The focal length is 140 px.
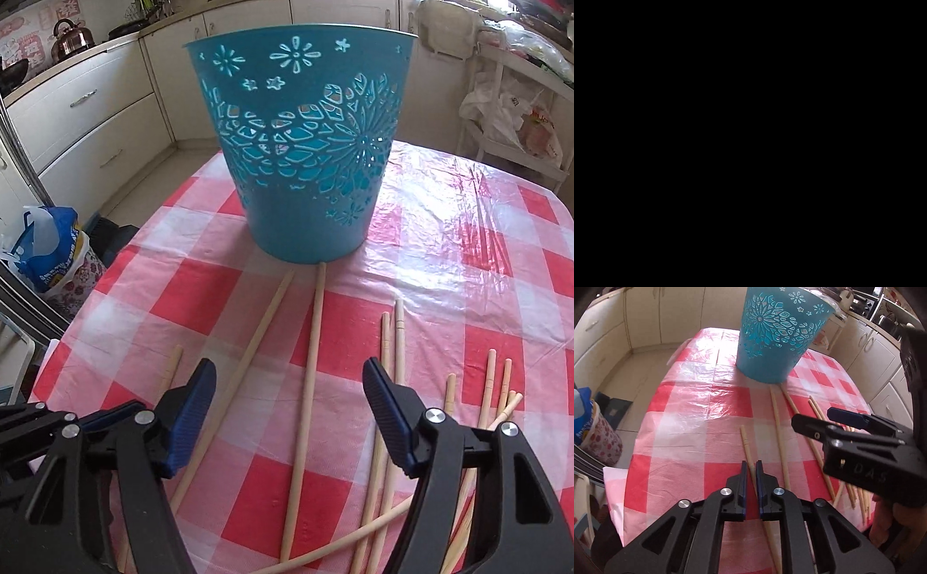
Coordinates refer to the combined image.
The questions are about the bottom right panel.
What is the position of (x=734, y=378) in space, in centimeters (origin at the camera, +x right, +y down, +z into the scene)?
(-2.4, -8.2, 19.9)

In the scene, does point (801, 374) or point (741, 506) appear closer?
point (741, 506)

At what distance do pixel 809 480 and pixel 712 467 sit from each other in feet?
0.356

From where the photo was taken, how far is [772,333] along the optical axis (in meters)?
0.135

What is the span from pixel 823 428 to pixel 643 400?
86.8 cm

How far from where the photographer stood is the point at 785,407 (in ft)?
0.634

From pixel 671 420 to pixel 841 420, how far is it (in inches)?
8.01

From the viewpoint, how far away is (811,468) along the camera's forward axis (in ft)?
0.490

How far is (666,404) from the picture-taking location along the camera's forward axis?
0.473 feet

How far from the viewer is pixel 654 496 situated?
0.090 meters

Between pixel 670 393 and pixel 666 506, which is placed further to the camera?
pixel 670 393

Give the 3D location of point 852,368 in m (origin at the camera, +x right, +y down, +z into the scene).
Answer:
(0.760, -0.458, 0.706)

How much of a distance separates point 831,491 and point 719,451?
0.143 meters

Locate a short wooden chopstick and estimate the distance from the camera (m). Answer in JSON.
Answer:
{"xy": [746, 439], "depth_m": 0.148}

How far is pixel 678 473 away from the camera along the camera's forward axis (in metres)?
0.110

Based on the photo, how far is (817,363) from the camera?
1.057 feet

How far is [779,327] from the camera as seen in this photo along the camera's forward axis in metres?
0.125

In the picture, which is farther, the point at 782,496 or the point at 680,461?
the point at 680,461
